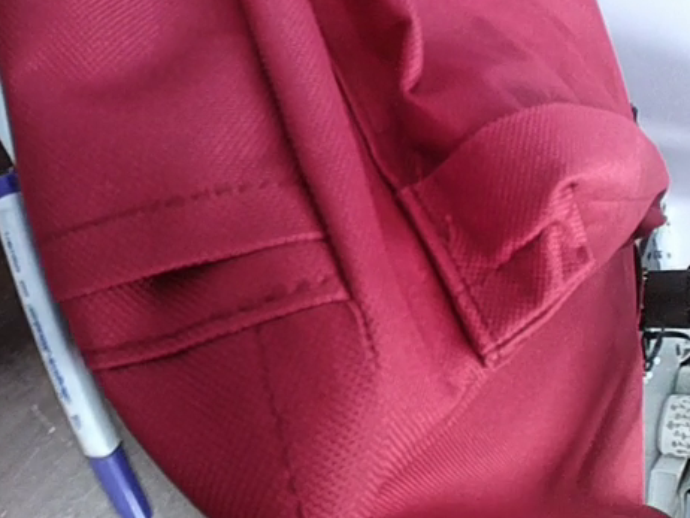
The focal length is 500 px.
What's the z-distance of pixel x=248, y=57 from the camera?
Approximately 10.3 centimetres.

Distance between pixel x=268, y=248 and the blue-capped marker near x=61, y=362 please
~8.9 centimetres

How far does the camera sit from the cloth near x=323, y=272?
Close to 9.3 centimetres.

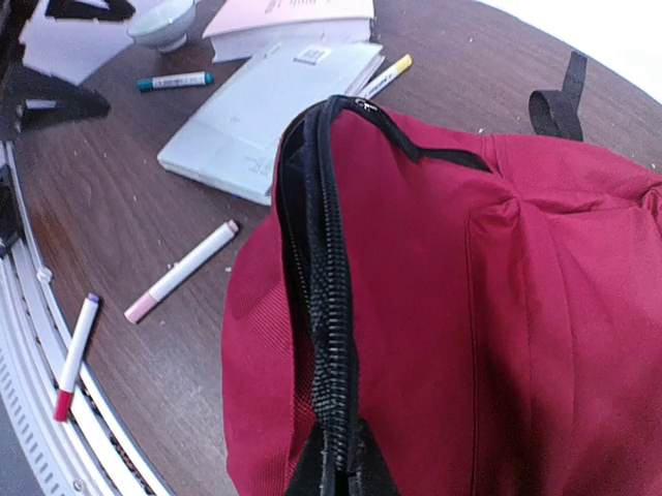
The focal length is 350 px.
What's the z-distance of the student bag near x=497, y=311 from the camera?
Approximately 20.6 centimetres.

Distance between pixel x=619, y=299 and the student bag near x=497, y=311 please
~10.8 centimetres

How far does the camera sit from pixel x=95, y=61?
Close to 47.7 centimetres.

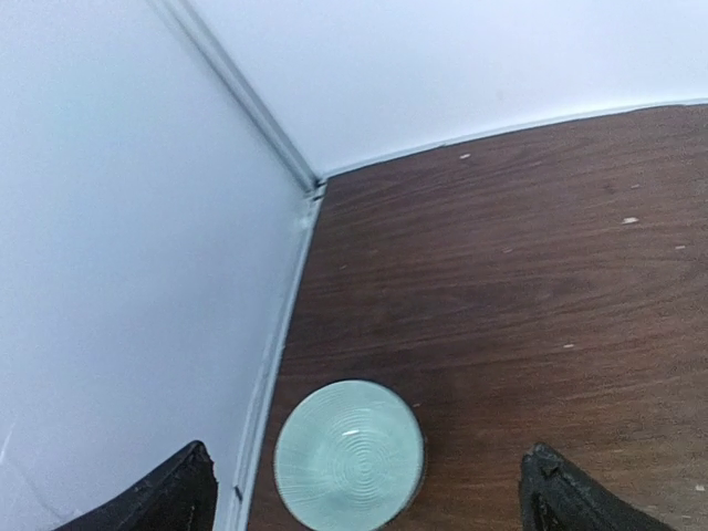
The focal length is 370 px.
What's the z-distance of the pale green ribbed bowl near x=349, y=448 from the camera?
Approximately 25.6 centimetres.

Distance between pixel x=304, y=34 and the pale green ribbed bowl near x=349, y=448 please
~44.2 centimetres

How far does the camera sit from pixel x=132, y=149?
Close to 29.6 centimetres.

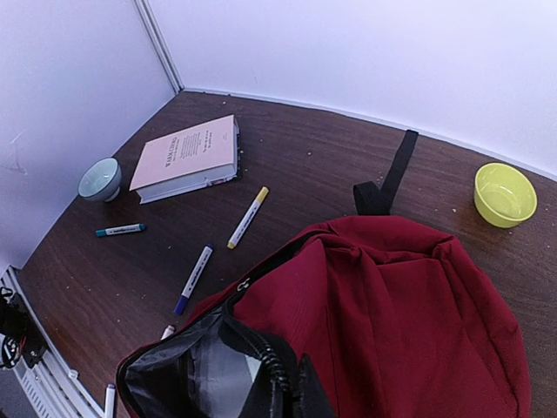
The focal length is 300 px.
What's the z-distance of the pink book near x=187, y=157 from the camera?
Approximately 54.1 centimetres.

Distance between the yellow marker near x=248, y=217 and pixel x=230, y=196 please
~6.8 centimetres

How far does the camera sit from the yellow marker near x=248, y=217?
Close to 47.6 centimetres.

